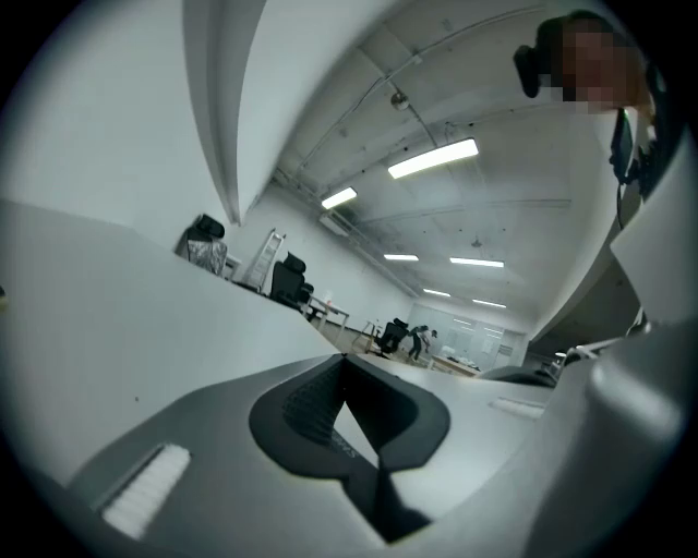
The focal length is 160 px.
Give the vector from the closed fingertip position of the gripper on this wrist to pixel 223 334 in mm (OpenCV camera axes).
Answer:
(-283, 78, 201)

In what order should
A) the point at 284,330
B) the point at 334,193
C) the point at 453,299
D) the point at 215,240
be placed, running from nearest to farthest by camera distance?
the point at 284,330, the point at 215,240, the point at 334,193, the point at 453,299

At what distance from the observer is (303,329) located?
0.646 meters

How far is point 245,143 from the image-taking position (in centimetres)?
91.2

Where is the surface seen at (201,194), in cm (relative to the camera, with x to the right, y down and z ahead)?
(-124.2, -70.9, 106.6)

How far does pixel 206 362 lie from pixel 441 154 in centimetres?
242.7

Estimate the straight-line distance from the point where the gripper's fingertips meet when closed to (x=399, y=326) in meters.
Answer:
3.835

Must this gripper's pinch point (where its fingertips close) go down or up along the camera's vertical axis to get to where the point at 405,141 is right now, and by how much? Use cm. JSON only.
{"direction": "up", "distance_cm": 211.1}

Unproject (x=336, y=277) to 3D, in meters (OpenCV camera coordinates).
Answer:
(-0.298, 0.040, 5.726)

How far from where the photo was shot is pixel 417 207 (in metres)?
3.373

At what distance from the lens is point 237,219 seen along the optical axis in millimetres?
3045

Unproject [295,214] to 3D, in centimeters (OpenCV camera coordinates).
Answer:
(-151.9, -189.5, 472.5)

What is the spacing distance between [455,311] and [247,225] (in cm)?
738.4

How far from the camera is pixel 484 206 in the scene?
91.52 inches

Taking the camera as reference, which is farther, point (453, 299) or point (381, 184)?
point (453, 299)

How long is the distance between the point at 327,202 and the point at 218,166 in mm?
2759

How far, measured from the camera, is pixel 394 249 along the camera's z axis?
5.827 metres

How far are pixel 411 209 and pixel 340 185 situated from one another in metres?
1.805

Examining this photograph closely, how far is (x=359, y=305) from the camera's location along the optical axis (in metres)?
6.350

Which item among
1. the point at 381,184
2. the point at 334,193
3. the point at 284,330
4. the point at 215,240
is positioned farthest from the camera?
the point at 334,193

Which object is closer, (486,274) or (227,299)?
(227,299)

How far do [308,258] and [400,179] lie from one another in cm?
347.7

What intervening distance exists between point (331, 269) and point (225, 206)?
3.875m

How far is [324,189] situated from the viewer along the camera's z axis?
4066 mm

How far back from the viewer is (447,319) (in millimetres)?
5343

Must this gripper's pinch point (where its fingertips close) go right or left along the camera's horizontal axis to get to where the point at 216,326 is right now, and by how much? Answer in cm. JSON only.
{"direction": "left", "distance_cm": 31.1}

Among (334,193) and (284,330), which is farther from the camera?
(334,193)
